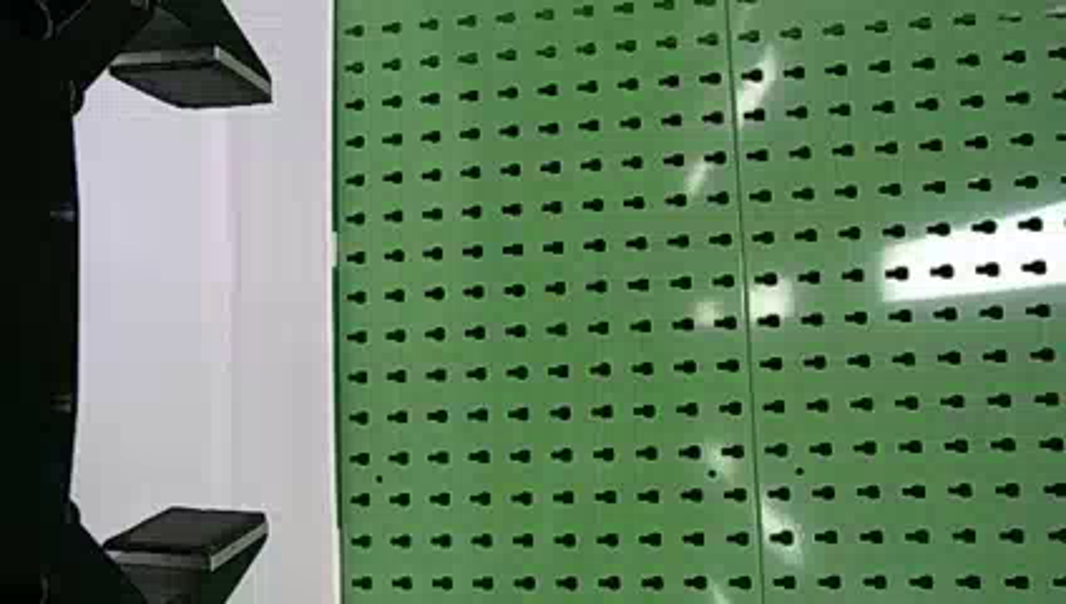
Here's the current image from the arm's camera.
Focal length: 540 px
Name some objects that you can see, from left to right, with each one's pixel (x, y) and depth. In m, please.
- green metal pegboard: [544, 363]; 0.653 m
- green metal pegboard: [903, 182]; 0.625 m

